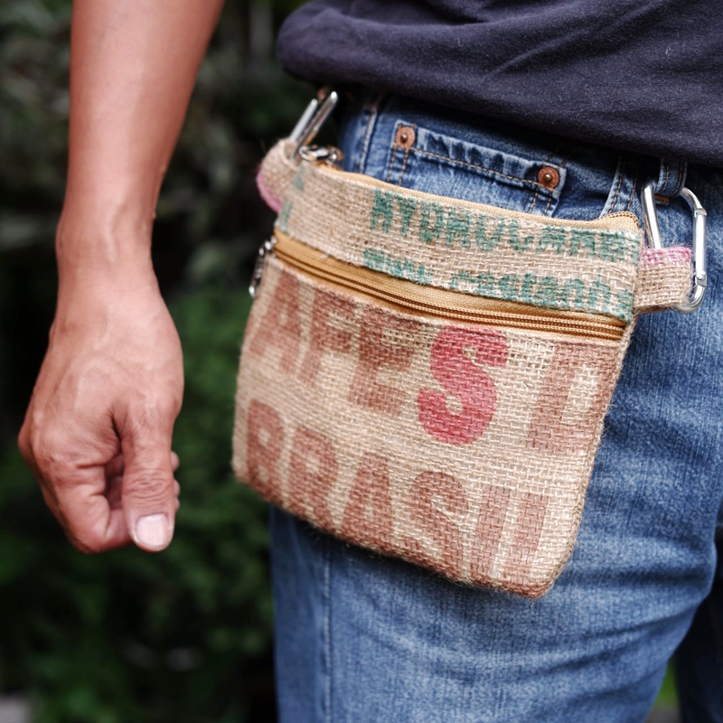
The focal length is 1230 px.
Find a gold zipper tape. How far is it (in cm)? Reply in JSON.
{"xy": [441, 296], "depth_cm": 58.8}
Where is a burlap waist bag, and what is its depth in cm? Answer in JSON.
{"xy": [436, 370], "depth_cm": 59.2}
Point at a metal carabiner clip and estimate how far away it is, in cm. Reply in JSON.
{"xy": [697, 241], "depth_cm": 57.8}
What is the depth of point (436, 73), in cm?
59.5
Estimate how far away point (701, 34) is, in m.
0.572
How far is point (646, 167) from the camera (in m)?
0.586
